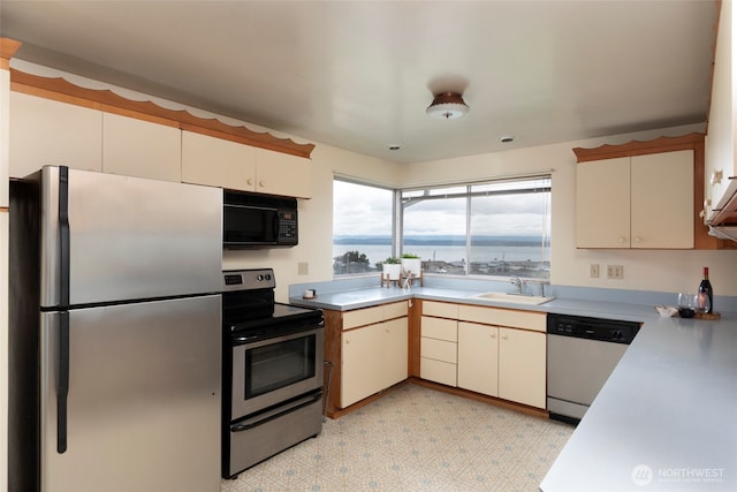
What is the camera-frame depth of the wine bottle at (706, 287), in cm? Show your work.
Opposite edges: (706, 266), (706, 313)
Real span across the line of sight ≈ 30.3 cm
Span in pixels = 313 - 266 = 47 px
Focal length ≈ 400 px
Depth = focal length * real span / span in pixels = 400 * 30.3 / 47 = 257.9 cm
